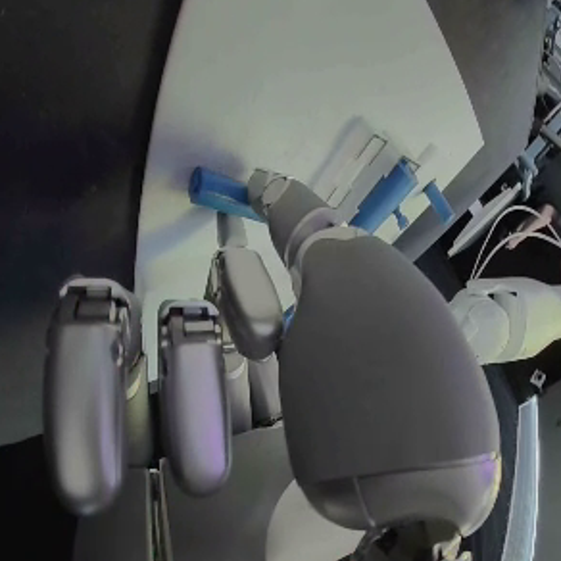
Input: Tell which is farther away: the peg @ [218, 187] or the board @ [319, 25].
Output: The peg.
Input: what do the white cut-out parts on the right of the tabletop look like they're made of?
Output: Plastic, by the look of it
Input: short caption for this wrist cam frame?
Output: Robot hand pinching a blue piece
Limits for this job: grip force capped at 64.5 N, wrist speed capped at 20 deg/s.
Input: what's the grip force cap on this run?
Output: 64.5 N
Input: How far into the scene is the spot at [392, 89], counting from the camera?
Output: 13.2 centimeters.
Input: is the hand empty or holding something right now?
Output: Holding something
